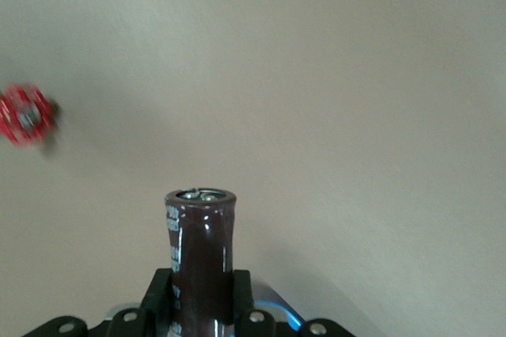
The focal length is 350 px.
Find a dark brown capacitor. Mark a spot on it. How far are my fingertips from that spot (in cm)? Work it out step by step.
Where the fingertips would meet: pixel (201, 302), depth ≈ 16.4 cm
Dark brown capacitor: pixel (200, 265), depth ≈ 14.0 cm
Ahead = object depth - fingertip depth = 14.0 - 16.4 = -2.4 cm
Right of the fingertips ≈ 0.1 cm
Down from the fingertips ≈ -2.4 cm
Total distance = sqrt(ahead^2 + right^2 + down^2) = sqrt((-2.4)^2 + 0.1^2 + (-2.4)^2) = 3.4 cm
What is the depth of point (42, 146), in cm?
33.5
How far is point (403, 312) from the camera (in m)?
0.336
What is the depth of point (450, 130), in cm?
32.1
